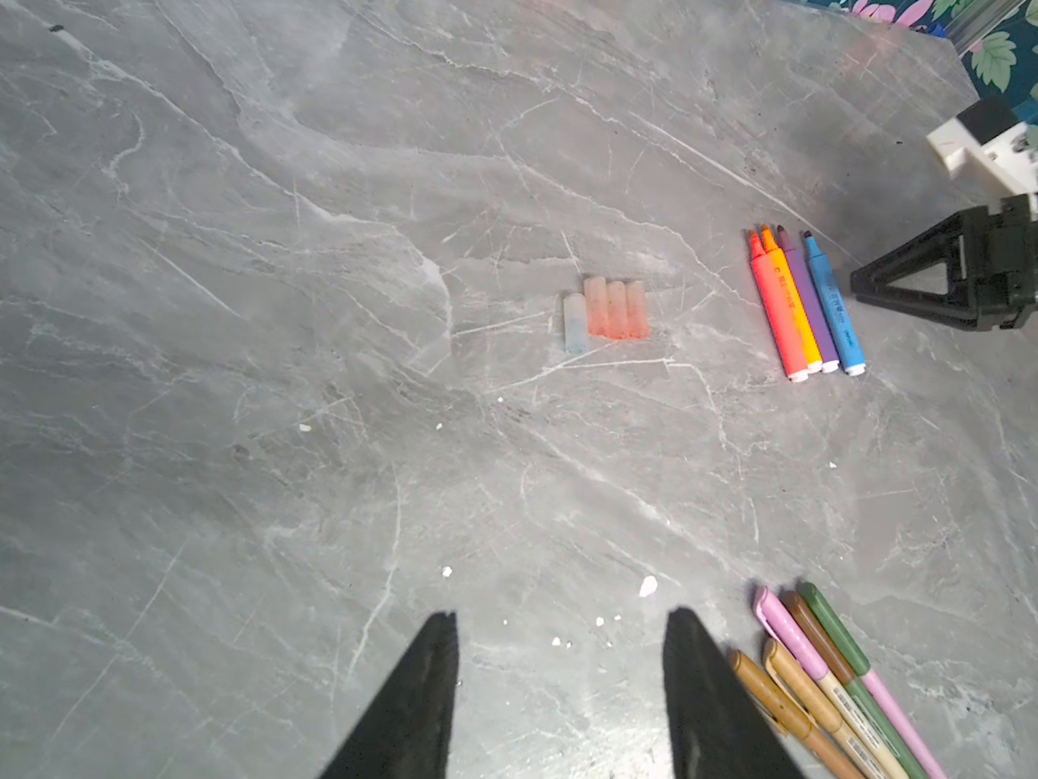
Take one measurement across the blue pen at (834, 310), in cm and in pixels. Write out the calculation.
Actual size ~ 12.2 cm
Opposite edges: (806, 231), (858, 374)
Size in pixels = sqrt((858 - 806)**2 + (374 - 231)**2) = 152 px
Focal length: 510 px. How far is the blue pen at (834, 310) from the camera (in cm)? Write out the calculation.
Distance = focal length * actual size / size in pixels = 510 * 12.2 / 152 = 40.9 cm
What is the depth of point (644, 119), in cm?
44.1
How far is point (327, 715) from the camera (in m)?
0.237
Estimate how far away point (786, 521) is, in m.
0.354
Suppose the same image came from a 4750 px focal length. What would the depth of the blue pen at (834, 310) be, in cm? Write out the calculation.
Distance = focal length * actual size / size in pixels = 4750 * 12.2 / 152 = 381.2 cm
